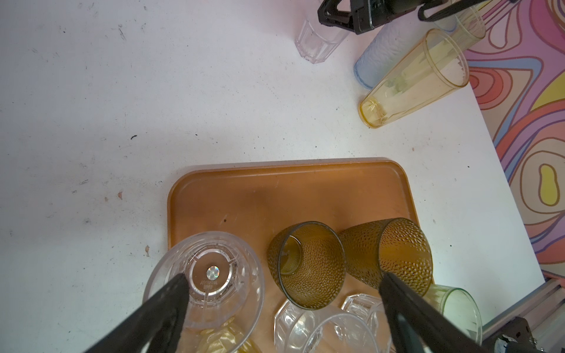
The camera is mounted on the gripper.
The forward distance from the fingertips along the gripper's axis to the orange-brown rectangular tray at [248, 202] is 15.5 centimeters.
In this image, the orange-brown rectangular tray sits on the gripper's left.
